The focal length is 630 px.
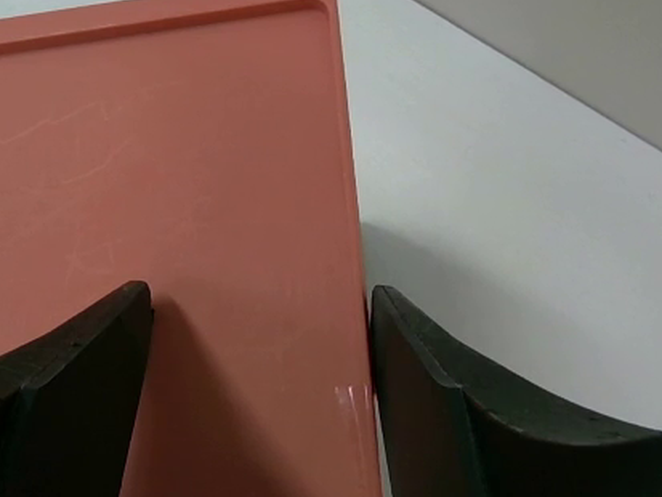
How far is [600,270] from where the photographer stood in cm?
35.6

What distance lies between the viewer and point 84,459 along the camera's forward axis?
100 mm

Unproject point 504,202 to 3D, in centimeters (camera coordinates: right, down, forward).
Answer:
(9.9, -2.7, 36.9)

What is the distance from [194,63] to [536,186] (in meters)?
0.262

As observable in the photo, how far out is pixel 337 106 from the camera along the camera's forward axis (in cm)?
15.2

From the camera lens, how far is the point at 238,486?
136 mm

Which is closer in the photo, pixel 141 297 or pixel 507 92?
pixel 141 297

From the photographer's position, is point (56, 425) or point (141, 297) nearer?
point (56, 425)

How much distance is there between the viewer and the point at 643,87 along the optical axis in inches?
13.26

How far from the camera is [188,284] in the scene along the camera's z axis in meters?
0.145

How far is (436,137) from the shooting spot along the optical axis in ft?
1.252

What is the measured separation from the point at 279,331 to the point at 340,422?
0.93 inches

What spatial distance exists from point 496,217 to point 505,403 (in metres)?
0.297

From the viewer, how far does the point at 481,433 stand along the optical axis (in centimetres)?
7.0

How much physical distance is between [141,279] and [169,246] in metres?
0.010

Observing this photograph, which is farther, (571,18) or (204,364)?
(571,18)

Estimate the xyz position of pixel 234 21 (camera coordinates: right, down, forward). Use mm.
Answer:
(-25, -59, 159)

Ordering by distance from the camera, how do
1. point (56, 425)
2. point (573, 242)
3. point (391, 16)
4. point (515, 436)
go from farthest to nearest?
point (391, 16), point (573, 242), point (56, 425), point (515, 436)

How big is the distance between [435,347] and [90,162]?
99mm

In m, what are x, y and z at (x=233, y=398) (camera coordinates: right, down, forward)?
(-0.022, 0.033, 0.140)

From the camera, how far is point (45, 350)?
98 millimetres

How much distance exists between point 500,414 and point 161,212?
0.325ft

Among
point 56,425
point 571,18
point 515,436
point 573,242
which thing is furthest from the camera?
point 573,242
